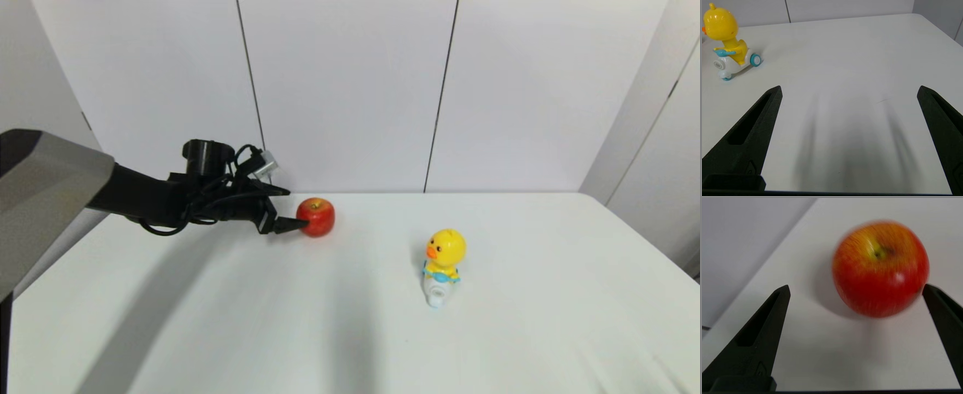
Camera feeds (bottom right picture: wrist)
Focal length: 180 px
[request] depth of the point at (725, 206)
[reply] Around 33.5cm.
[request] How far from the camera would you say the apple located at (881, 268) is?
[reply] Around 13.2cm.
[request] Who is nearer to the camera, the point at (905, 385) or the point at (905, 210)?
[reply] The point at (905, 385).
